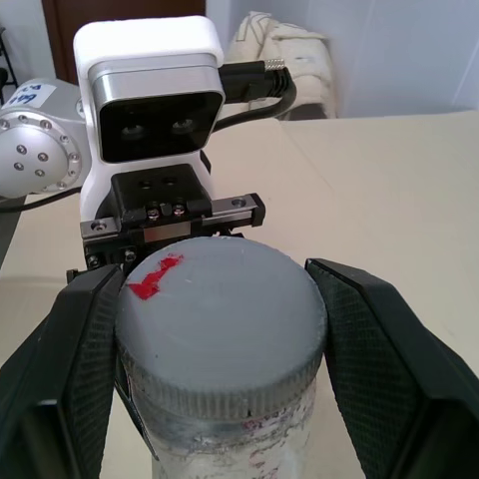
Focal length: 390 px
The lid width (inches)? Around 1.8 inches
